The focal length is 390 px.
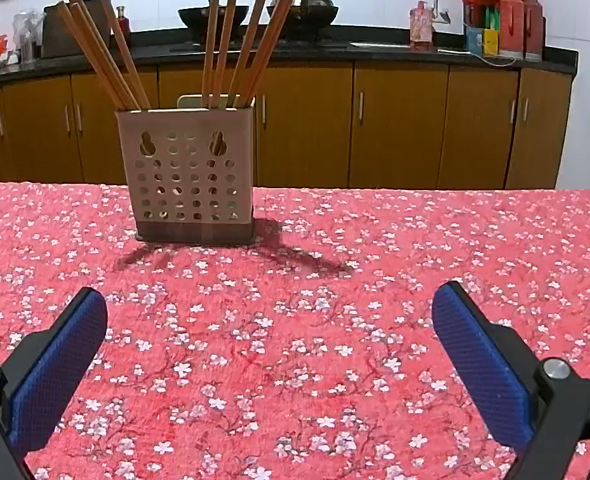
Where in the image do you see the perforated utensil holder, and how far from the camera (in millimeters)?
[187, 176], 373 millimeters

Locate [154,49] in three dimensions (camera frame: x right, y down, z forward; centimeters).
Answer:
(-63.6, -84.6, 154.2)

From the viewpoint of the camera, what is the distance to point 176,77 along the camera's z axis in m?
1.36

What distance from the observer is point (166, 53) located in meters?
1.39

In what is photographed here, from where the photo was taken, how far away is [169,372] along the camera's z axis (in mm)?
258

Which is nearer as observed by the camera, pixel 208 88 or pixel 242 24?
pixel 208 88

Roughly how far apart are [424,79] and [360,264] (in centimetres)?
134.3

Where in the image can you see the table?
(462, 271)

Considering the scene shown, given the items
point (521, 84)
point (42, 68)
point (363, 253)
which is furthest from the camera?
point (521, 84)

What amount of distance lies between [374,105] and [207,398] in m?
1.46

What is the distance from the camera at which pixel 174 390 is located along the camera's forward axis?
0.801 ft

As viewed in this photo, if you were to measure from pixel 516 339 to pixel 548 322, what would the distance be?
278 mm

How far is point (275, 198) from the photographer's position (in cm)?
51.9

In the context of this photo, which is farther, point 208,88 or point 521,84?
point 521,84

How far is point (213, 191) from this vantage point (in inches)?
15.28

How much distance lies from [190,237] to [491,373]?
1.204 feet

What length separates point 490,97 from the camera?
150.7 centimetres

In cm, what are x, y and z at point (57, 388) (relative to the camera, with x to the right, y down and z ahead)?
(-5.5, 3.8, 7.6)

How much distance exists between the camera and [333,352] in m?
0.28
